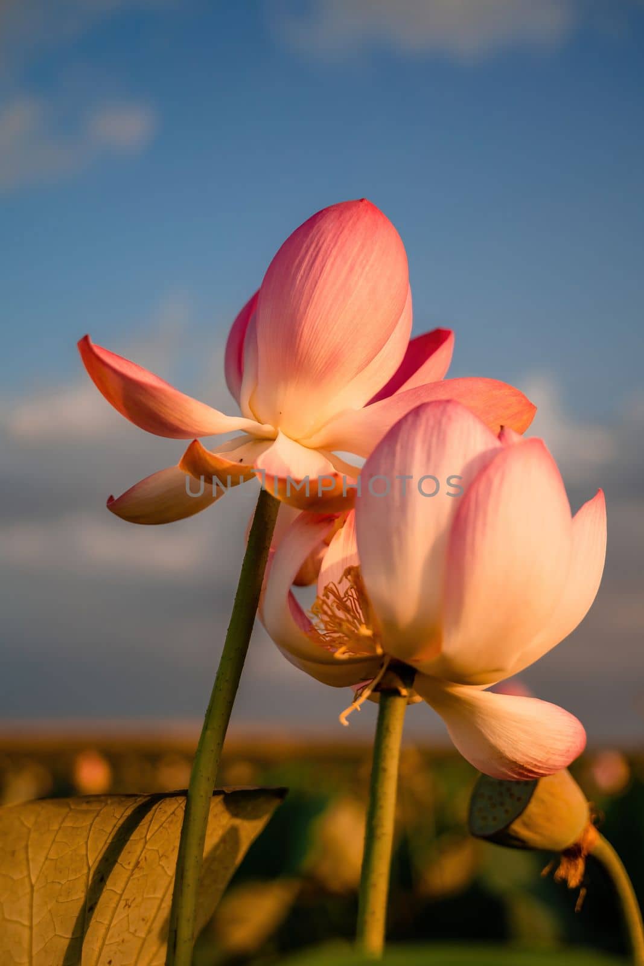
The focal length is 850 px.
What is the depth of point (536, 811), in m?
0.651
